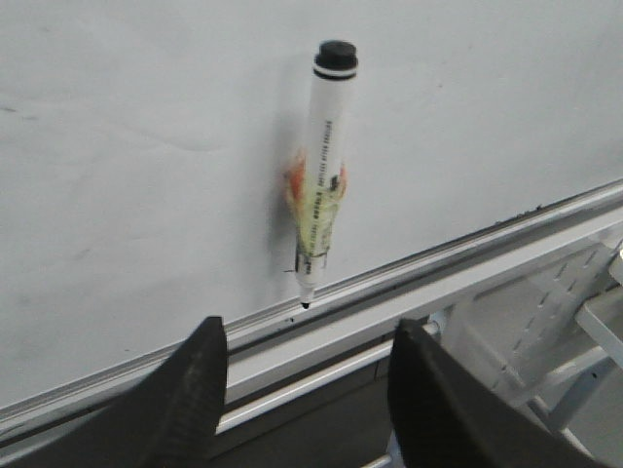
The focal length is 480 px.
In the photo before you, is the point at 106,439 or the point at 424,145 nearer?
the point at 106,439

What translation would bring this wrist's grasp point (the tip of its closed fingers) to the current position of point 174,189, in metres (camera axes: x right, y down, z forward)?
(-0.053, -0.043, 0.071)

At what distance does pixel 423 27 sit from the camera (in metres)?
0.194

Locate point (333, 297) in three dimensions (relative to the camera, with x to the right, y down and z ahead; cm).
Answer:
(1.3, 4.9, 28.4)

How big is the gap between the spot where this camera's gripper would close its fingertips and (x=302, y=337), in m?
0.205

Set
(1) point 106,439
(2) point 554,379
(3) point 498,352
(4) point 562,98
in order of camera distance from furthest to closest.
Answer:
(2) point 554,379
(3) point 498,352
(4) point 562,98
(1) point 106,439

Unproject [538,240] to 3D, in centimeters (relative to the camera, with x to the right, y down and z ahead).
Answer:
(18.2, 2.1, 38.8)

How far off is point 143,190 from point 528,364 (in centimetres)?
58.5

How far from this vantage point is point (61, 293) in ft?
0.635

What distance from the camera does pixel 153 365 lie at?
24.5cm

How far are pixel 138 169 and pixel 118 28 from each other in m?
0.050

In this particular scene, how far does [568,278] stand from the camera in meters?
0.482

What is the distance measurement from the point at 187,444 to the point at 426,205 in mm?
213

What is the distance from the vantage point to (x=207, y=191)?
196mm

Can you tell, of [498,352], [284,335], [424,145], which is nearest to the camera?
[424,145]

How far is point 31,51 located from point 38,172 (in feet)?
0.132

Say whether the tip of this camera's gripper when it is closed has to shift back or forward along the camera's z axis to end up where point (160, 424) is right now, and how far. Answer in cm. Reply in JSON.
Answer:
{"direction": "back", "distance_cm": 4.7}

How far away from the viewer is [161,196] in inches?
7.34

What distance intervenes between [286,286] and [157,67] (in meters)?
0.141

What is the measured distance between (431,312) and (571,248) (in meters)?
0.144

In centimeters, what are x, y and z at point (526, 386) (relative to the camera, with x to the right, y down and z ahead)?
(29.9, 24.0, 67.8)

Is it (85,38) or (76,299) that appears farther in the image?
(76,299)

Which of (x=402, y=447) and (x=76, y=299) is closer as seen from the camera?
(x=402, y=447)

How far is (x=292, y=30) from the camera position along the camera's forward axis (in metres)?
0.170

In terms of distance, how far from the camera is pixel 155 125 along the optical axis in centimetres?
16.7

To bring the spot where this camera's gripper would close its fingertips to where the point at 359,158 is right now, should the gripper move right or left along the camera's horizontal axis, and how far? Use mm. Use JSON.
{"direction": "right", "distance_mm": 23}

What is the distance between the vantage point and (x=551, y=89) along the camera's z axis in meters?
0.260
